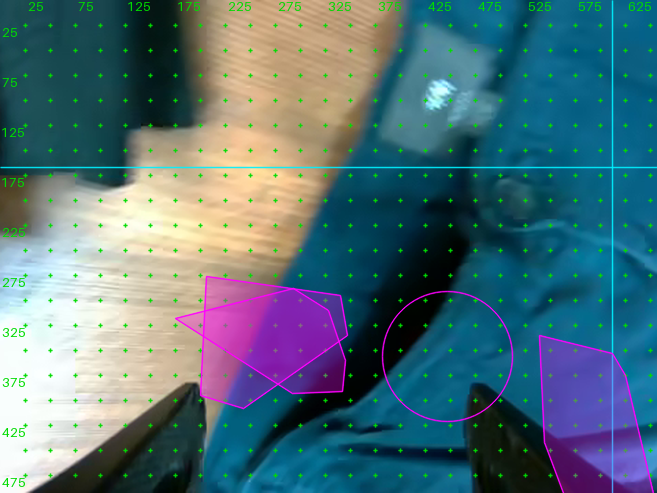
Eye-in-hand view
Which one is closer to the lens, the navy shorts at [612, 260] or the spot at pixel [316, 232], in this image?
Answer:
The spot at pixel [316, 232].
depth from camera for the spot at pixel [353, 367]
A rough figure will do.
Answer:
8 in.
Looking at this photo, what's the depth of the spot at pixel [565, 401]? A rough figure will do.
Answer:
10 in.
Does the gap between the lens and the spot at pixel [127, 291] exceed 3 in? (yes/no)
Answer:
Yes.
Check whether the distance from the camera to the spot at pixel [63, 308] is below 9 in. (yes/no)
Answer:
Yes.
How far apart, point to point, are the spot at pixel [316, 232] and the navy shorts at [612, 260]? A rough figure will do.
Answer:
6 in.
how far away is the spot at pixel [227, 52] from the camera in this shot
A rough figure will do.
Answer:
5 in.
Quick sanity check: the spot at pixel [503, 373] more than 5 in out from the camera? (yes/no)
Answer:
Yes.
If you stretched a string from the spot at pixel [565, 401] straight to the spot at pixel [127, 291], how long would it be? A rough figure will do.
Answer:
9 in.
